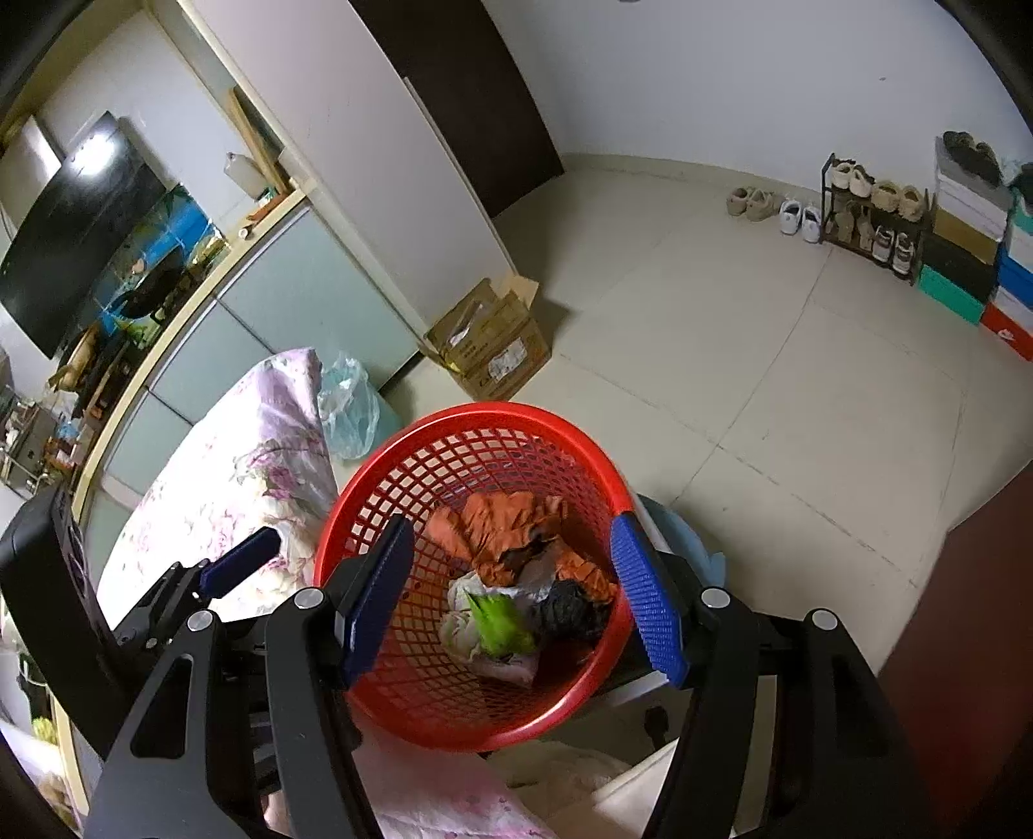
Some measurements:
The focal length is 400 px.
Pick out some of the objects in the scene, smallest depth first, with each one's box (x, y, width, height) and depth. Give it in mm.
- red plastic basket: [315, 403, 318, 348], 206 mm
- orange cloth: [424, 492, 193, 111], 277 mm
- floral fabric cover: [97, 349, 241, 278], 317 mm
- shoe: [801, 205, 20, 38], 960 mm
- cardboard box: [422, 276, 129, 125], 1032 mm
- shoe: [780, 199, 23, 37], 1040 mm
- clear plastic bag: [318, 352, 63, 108], 1049 mm
- shoe: [745, 189, 39, 33], 1108 mm
- shoe: [726, 187, 26, 30], 1172 mm

